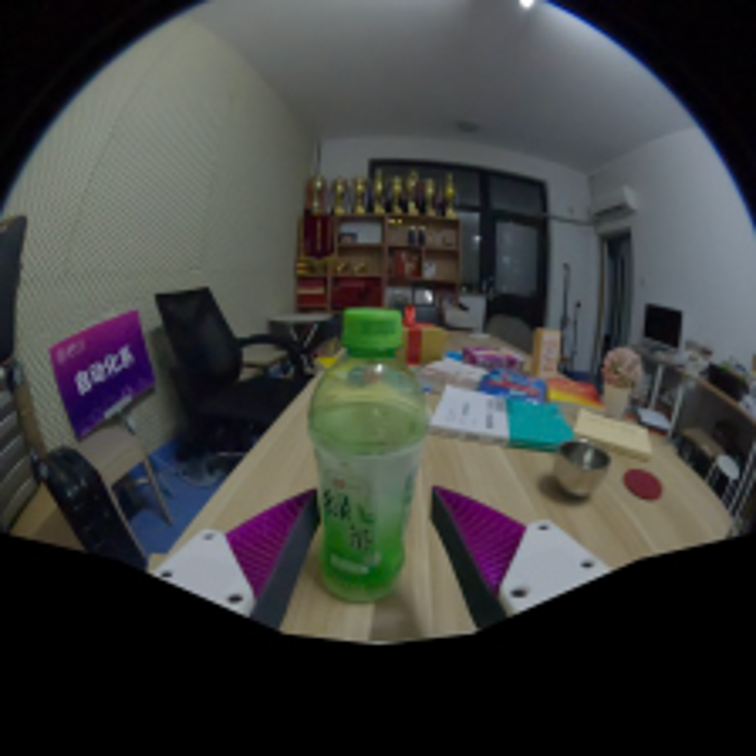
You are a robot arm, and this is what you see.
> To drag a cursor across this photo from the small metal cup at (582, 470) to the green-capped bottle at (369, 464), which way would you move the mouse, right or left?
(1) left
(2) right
1
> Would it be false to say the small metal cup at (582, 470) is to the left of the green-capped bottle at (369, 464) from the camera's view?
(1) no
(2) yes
2
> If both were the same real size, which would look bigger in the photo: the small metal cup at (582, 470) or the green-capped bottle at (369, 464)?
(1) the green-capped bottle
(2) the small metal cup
1
